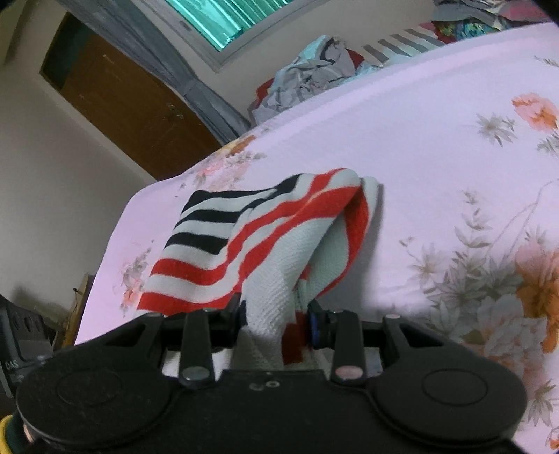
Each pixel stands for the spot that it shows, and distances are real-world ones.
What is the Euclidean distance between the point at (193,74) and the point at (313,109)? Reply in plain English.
About 154.7 centimeters, straight-line.
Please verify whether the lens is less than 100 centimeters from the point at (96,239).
No.
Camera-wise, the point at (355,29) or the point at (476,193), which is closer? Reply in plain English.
Looks like the point at (476,193).
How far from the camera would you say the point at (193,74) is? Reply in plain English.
143.6 centimeters.
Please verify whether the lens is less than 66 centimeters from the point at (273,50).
No.
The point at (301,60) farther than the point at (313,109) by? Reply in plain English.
71.1 centimeters farther.
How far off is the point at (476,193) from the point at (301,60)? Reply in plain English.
Around 124.5 centimeters, point to point.
